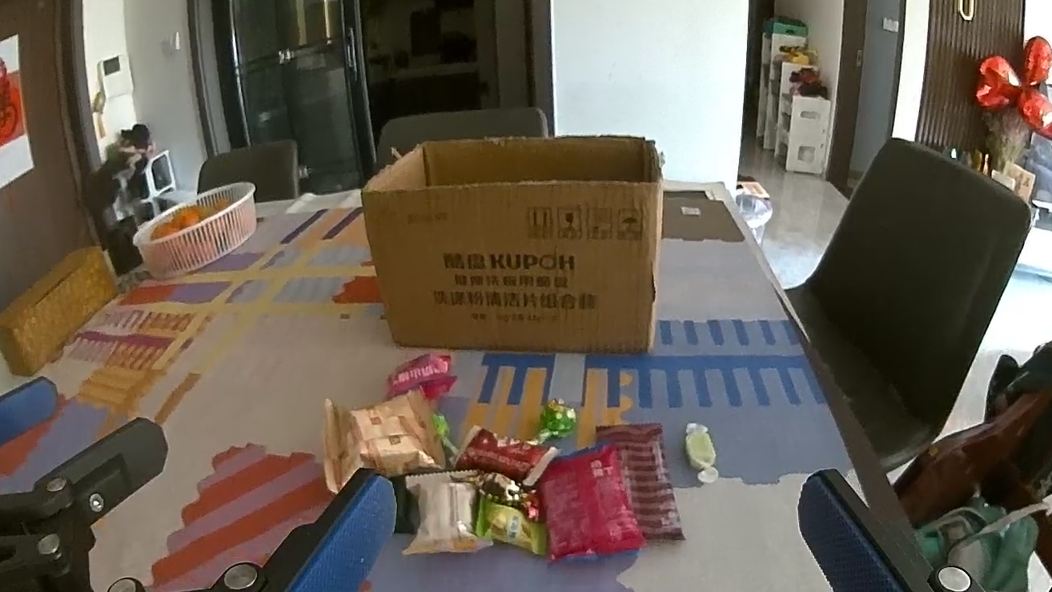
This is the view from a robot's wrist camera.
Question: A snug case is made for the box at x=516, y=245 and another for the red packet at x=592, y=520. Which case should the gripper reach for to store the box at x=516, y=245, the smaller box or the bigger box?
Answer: the bigger box

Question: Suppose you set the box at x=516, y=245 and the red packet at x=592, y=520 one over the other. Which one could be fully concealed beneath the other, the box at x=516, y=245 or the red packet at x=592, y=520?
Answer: the red packet

